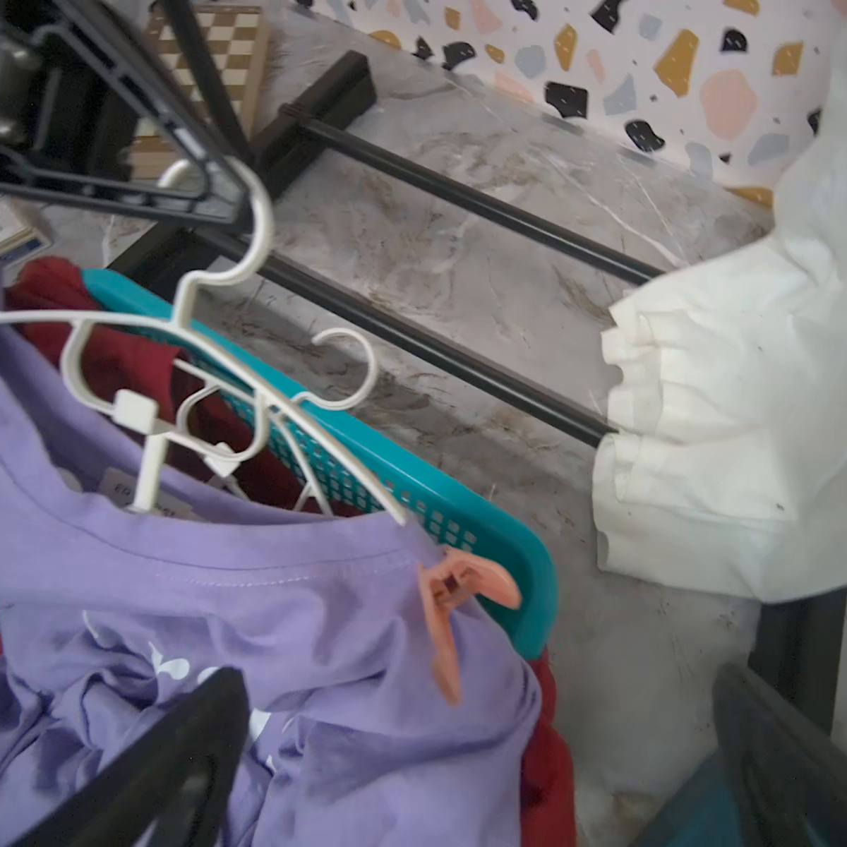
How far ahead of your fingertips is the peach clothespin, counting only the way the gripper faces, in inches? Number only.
3.1

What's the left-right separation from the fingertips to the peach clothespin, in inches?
0.3 to the left

